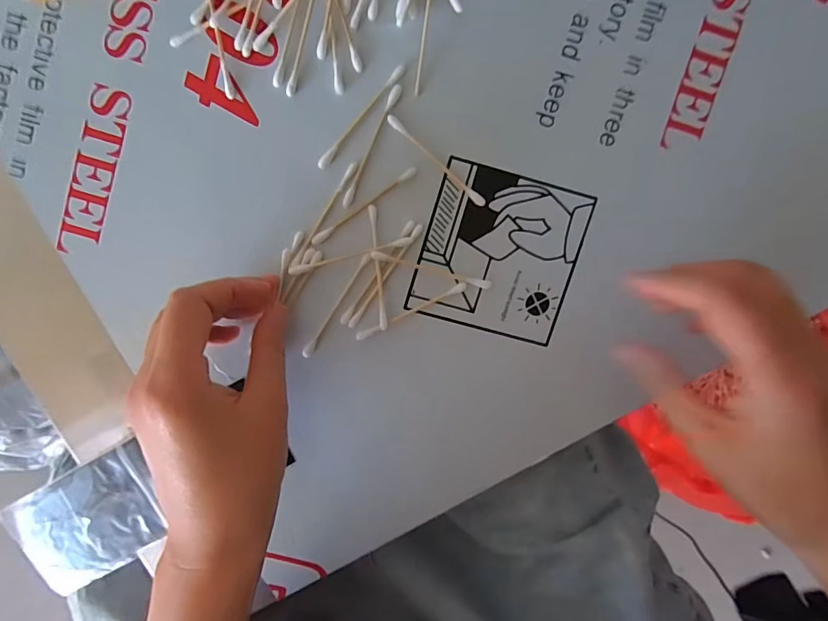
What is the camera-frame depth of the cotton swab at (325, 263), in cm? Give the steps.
Edge pixels: (288, 269), (410, 242)
Physical span across the view ≈ 7.1 cm
Span in the image = sqrt((410 - 288)^2 + (269 - 242)^2) = 125 px
Focal length ≈ 450 px
Depth = focal length * physical span / span in the image = 450 * 7.1 / 125 = 25.6 cm
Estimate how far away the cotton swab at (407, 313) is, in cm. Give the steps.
Edge pixels: (356, 338), (467, 284)
Physical span across the view ≈ 7.2 cm
Span in the image = sqrt((467 - 356)^2 + (338 - 284)^2) = 123 px
Depth = focal length * physical span / span in the image = 450 * 7.2 / 123 = 26.3 cm
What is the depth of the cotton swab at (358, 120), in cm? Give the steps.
Edge pixels: (404, 65), (319, 168)
Physical span across the view ≈ 7.5 cm
Span in the image = sqrt((404 - 319)^2 + (168 - 65)^2) = 134 px
Depth = focal length * physical span / span in the image = 450 * 7.5 / 134 = 25.2 cm
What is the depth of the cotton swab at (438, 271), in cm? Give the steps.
Edge pixels: (371, 253), (491, 287)
Physical span across the view ≈ 7.2 cm
Span in the image = sqrt((491 - 371)^2 + (287 - 253)^2) = 125 px
Depth = focal length * physical span / span in the image = 450 * 7.2 / 125 = 25.9 cm
